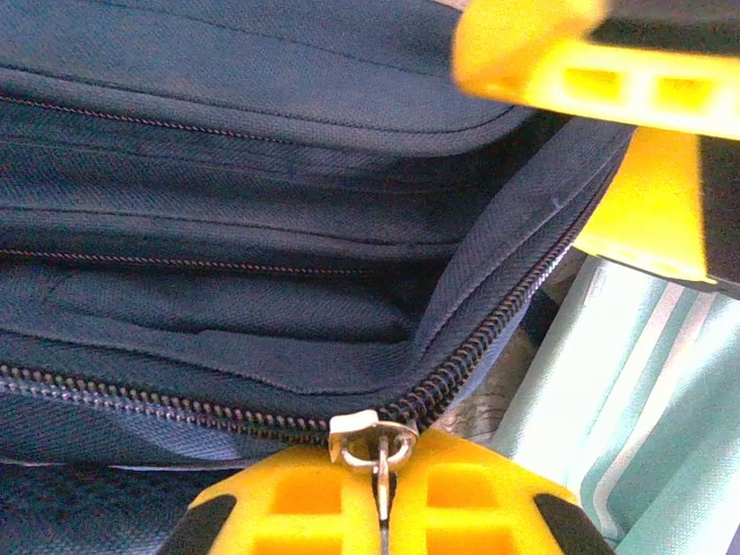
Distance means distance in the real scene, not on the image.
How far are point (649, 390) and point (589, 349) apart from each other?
3.3cm

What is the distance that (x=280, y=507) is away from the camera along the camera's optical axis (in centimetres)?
6.4

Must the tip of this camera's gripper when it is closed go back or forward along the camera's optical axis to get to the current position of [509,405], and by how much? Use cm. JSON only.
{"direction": "forward", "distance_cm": 13.3}

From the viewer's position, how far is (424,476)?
7.0 centimetres

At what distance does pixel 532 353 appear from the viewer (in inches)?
9.18

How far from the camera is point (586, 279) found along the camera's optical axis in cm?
21.0

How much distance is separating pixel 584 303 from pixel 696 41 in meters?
0.17

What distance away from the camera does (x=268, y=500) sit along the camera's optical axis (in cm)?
6.4

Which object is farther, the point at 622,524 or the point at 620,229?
the point at 622,524

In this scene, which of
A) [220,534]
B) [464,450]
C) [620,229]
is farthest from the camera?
[620,229]

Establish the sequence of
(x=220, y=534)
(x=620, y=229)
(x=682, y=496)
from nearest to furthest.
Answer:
(x=220, y=534) → (x=620, y=229) → (x=682, y=496)

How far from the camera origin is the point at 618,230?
10.9 cm

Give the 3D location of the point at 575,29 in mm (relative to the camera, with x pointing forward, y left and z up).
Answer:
(59, -27, 32)

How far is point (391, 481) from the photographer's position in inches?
2.68

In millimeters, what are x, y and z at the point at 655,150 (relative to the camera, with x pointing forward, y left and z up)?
(101, -65, 29)

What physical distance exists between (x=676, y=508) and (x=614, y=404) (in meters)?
0.04

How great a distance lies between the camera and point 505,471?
0.226 feet

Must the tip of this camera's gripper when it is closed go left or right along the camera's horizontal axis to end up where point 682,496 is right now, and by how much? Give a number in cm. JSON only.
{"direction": "right", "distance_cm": 12.0}

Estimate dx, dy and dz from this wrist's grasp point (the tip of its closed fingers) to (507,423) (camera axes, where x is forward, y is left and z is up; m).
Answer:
(0.105, -0.059, -0.030)

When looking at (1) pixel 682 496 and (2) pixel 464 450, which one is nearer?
(2) pixel 464 450

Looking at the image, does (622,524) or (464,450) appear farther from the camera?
(622,524)

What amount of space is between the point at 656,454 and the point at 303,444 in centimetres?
18.2

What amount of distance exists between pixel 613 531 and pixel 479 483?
0.17 metres

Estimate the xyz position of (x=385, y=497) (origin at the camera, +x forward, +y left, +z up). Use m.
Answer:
(0.066, -0.003, -0.032)

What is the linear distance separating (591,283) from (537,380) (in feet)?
0.17

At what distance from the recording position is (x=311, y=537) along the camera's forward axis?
2.32 inches

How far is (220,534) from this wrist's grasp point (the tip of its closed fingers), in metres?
0.04
